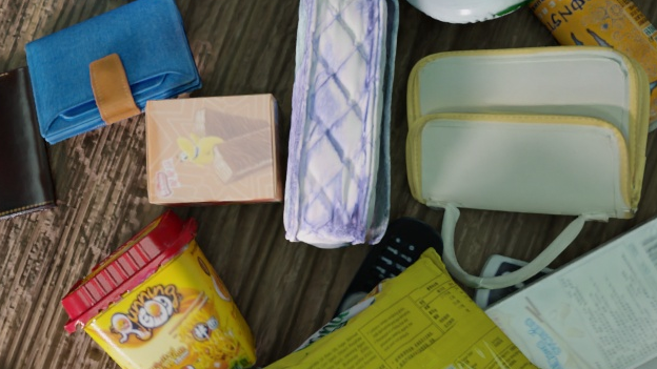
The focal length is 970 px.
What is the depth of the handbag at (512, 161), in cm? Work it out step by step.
Endpoints: (405, 156), (646, 156)
Actual span ≈ 17.4 cm
Span in the image = 646 - 405 = 241 px
Distance from the camera = focal length × actual span / span in the image = 970 × 17.4 / 241 = 70.0 cm
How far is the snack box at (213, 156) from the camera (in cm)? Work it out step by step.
Endpoints: (146, 149), (279, 149)
Actual span ≈ 10.1 cm
Span in the image = 279 - 146 = 133 px
Distance from the camera = focal length × actual span / span in the image = 970 × 10.1 / 133 = 73.7 cm
